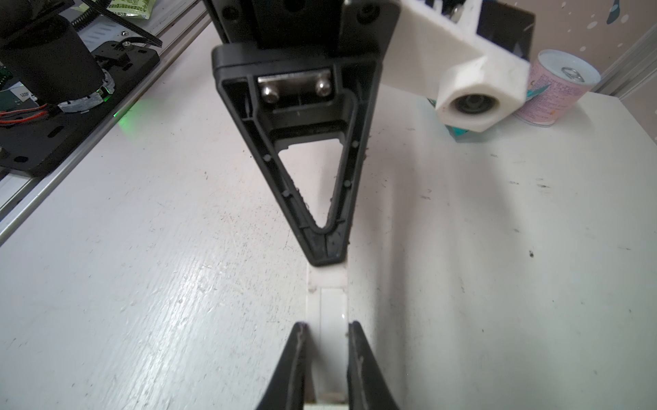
1. What's the distance from my viewpoint to the white usb drive located at (332,308) (metres)?
About 0.094 m.
2. How far is the white usb drive located at (332,308) located from the short cover located at (326,278) (metres)?
About 0.011 m.
3. In this picture, how far from the camera is the short cover located at (326,278) (metres)?
About 0.097 m.
4. what depth is pixel (509,150) at
In metres, please.
About 0.297 m.
5. please estimate depth for pixel (373,365)
In metres, please.
About 0.071 m.
6. I want to know how far pixel (534,312) is from pixel (245,225). In metres, please.
About 0.258 m.
7. I'd like the distance from the camera to pixel (120,176). In metres, please.
About 0.218 m.
